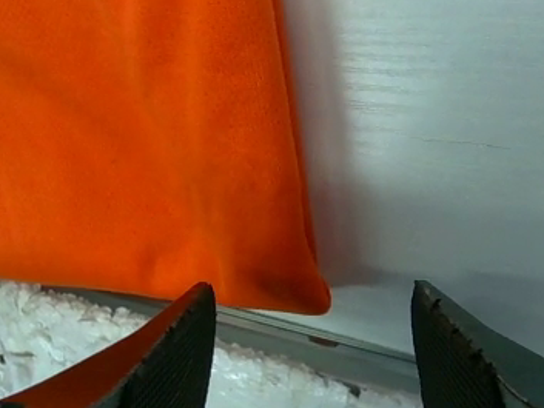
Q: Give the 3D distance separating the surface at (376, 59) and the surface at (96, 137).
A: approx. 8.6 cm
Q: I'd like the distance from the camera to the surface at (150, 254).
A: approx. 18.7 cm
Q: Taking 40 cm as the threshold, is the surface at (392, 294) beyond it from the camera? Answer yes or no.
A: no
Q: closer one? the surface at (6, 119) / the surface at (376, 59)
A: the surface at (376, 59)
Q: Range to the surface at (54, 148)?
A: approx. 18.9 cm
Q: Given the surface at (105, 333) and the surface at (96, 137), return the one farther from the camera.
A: the surface at (105, 333)
